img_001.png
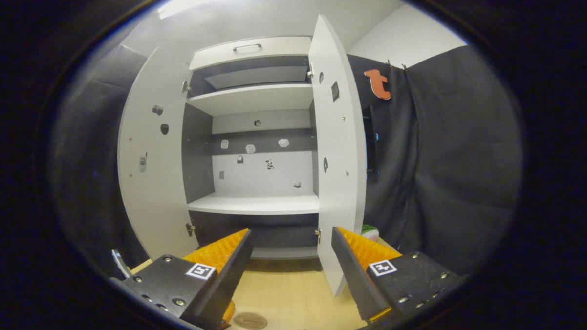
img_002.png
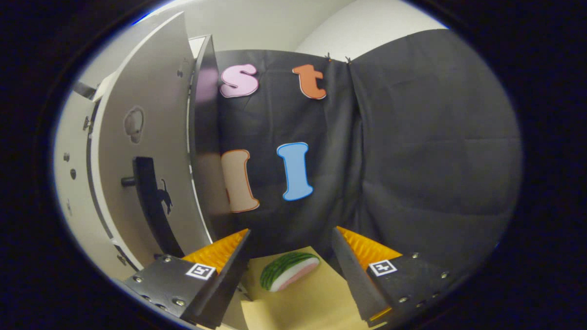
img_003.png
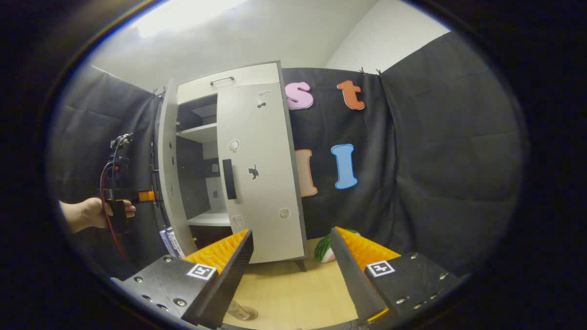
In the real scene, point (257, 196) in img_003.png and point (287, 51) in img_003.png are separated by 2.44 meters, point to point.
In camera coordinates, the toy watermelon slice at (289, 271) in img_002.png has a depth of 0.47 meters.
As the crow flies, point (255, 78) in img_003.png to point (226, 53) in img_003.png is 1.87 meters.
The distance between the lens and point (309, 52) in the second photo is 1.45 meters.
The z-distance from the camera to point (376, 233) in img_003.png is 0.96 meters.
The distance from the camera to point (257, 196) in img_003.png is 0.53 meters.
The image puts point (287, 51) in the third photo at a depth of 1.79 meters.
